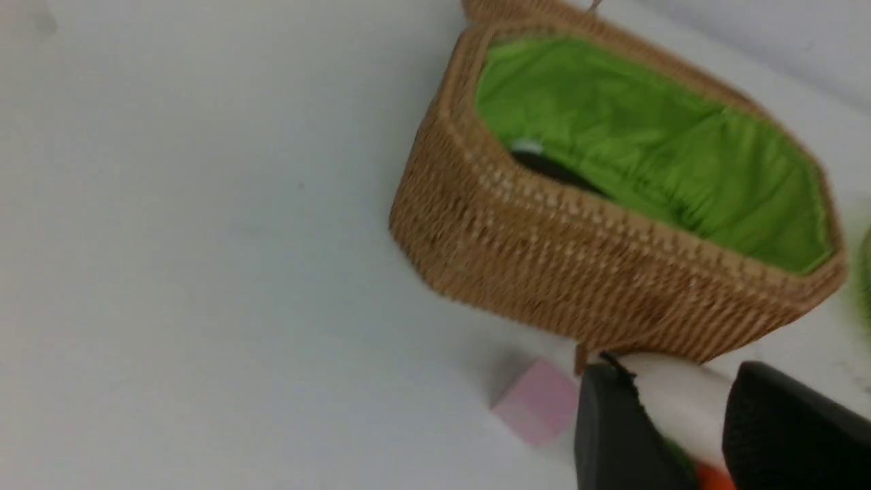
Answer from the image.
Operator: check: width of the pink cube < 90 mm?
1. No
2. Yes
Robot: 2. Yes
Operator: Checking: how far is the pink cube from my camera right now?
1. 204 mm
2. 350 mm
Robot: 2. 350 mm
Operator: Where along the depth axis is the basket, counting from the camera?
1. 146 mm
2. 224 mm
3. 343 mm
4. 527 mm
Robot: 3. 343 mm
